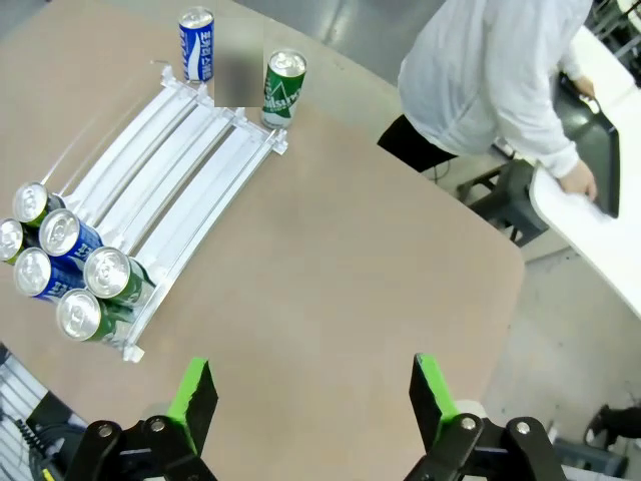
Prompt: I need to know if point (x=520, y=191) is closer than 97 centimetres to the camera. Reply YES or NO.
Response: NO.

